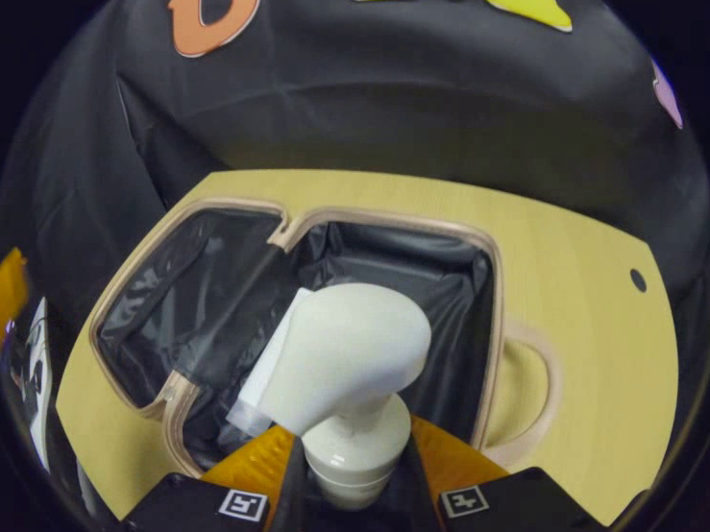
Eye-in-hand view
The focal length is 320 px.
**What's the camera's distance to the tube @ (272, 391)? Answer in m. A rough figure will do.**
Approx. 0.08 m.

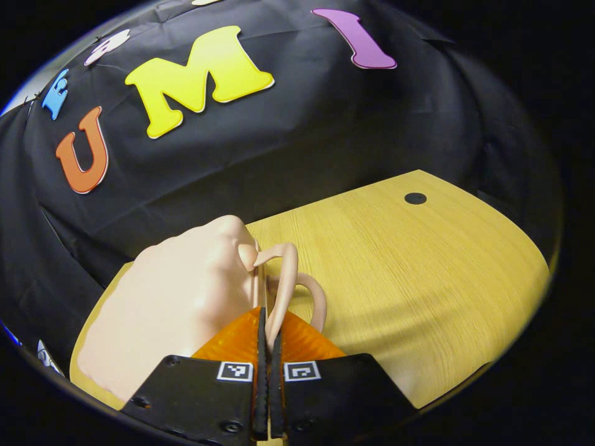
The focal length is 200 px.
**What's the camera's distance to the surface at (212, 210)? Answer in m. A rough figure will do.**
Approx. 0.46 m.

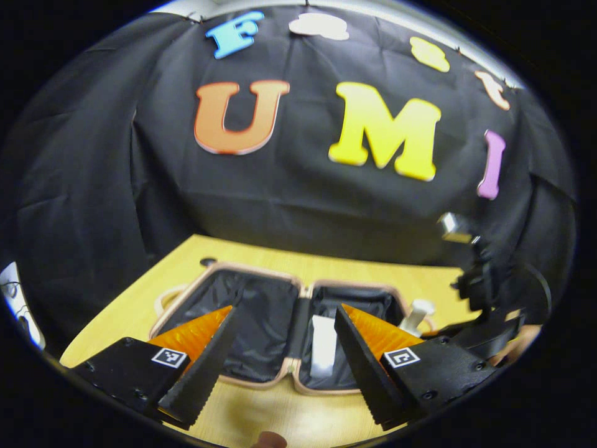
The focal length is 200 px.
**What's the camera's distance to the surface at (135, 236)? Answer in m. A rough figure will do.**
Approx. 0.53 m.

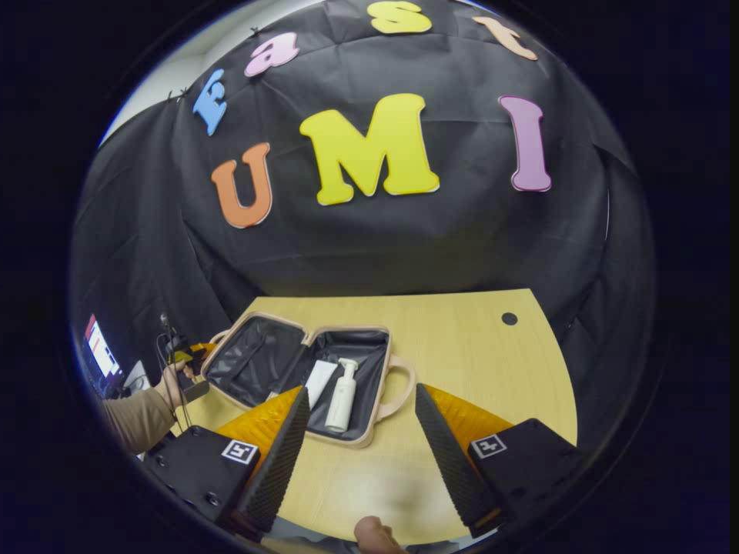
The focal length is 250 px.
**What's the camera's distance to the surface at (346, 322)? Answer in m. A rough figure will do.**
Approx. 0.76 m.

